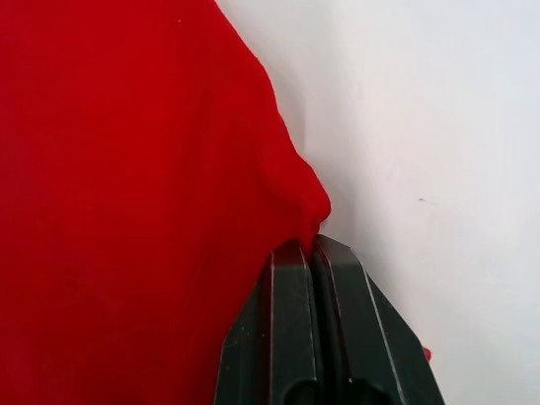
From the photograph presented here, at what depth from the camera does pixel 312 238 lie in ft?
0.292

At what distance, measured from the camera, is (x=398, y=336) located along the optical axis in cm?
6.1

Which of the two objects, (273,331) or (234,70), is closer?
(273,331)

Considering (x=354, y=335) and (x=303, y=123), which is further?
(x=303, y=123)

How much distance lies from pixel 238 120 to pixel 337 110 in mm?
31

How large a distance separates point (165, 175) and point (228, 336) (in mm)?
55

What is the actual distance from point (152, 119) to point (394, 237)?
0.074m

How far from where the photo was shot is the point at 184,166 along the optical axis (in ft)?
0.343

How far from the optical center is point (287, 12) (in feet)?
0.385

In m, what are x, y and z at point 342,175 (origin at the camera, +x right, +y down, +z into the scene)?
(0.020, -0.008, 0.109)

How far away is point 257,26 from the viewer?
11.9 cm

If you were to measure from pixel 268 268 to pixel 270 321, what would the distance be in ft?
0.047

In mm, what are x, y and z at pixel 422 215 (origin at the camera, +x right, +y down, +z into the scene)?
(41, 4, 104)

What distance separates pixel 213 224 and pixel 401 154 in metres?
0.055

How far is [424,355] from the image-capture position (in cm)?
6.0

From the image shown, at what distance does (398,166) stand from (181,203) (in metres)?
0.060

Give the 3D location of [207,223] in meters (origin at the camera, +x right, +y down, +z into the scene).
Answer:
(-0.016, 0.006, 0.102)

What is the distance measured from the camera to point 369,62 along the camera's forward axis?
0.112 metres

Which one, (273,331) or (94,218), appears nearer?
(273,331)

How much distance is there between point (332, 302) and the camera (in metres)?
0.065

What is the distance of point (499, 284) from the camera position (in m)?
0.098
